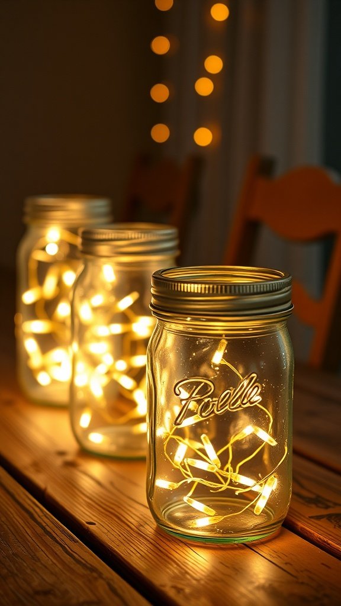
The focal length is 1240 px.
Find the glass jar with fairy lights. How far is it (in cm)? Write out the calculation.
Pixel: (219, 402)
Edge pixels: (219, 542), (222, 266)
Apparent size = √((222 − 219)² + (542 − 266)²) = 276 px
True size ≈ 17.8 cm
Depth = focal length × true size / apparent size = 1240 × 17.8 / 276 = 80.0 cm
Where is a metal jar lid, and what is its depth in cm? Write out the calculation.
Pixel: (219, 293)
Edge pixels: (151, 293), (290, 292)
Apparent size = √((290 − 151)² + (293 − 292)²) = 139 px
True size ≈ 8.5 cm
Depth = focal length × true size / apparent size = 1240 × 8.5 / 139 = 75.8 cm
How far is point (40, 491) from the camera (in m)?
0.88
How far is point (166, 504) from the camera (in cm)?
80.9
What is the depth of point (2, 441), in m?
1.00
